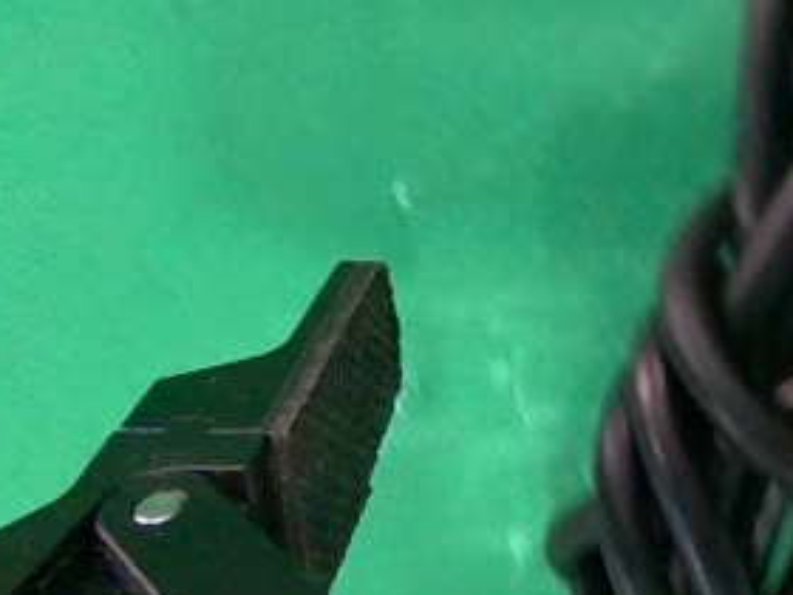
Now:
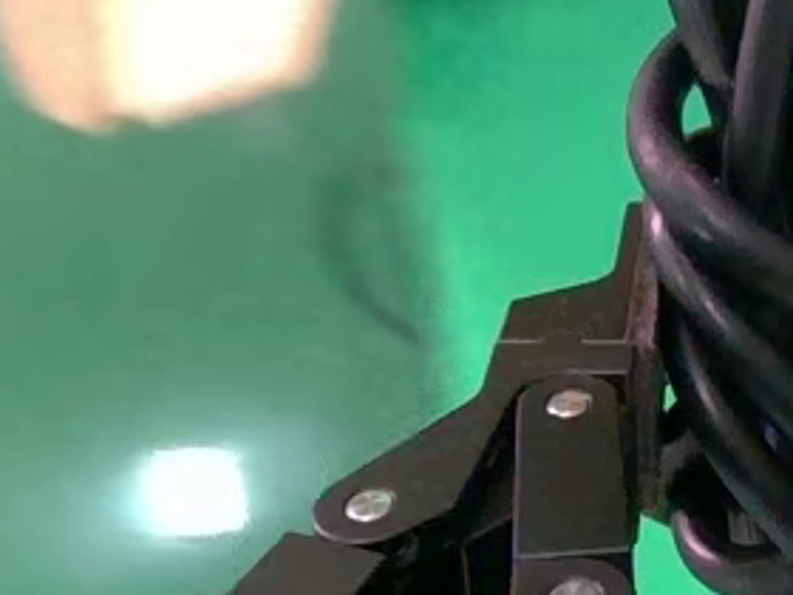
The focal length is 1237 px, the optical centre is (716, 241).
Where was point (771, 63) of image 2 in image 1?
moved
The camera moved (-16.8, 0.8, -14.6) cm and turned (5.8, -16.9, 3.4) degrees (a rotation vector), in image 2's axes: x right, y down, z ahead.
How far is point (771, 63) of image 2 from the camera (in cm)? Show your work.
Match in image 1: it moved, so can't triangulate
Depth by eye ~ 13.7 cm
